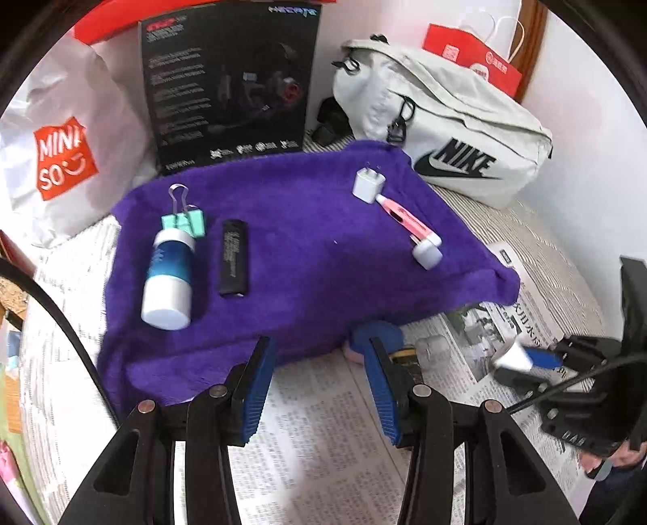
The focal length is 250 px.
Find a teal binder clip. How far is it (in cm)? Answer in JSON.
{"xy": [186, 222], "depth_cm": 20.4}
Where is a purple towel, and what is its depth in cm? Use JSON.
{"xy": [303, 242], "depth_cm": 22.3}
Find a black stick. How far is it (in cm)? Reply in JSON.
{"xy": [233, 259], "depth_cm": 19.2}
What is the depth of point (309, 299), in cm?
19.2
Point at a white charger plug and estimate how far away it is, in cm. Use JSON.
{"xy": [367, 186], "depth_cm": 25.7}
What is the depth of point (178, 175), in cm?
21.8
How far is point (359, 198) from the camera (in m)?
0.274
